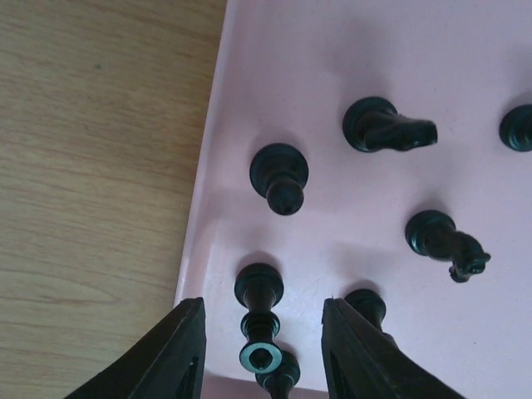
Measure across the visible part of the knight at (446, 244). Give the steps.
Physical size ≈ 3.0 cm
Edge pixels: (410, 218), (482, 270)
Size in pixels = √((482 − 410)² + (270 − 218)²) = 89 px
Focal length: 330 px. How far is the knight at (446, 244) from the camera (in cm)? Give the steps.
Distance from the camera = focal length × physical size / size in pixels = 330 × 3.0 / 89 = 11.1 cm
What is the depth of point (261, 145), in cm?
10.9
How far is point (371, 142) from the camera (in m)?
0.09
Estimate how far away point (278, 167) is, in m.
0.10
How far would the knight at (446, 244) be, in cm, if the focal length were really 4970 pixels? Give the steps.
Distance from the camera = focal length × physical size / size in pixels = 4970 × 3.0 / 89 = 167.5 cm
